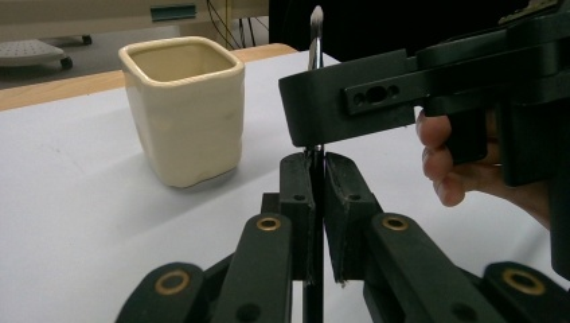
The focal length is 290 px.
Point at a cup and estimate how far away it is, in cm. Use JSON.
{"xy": [183, 113], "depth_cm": 21.3}
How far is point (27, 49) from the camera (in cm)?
147.2
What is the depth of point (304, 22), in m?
1.278
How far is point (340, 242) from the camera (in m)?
0.078
